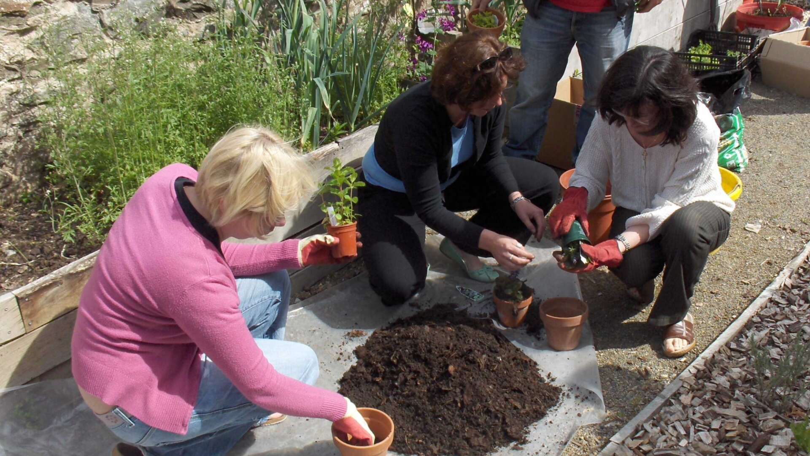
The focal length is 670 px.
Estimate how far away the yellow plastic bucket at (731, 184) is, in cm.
325.8
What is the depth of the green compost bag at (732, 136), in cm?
389.3
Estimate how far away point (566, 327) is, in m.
2.691
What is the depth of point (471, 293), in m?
3.047
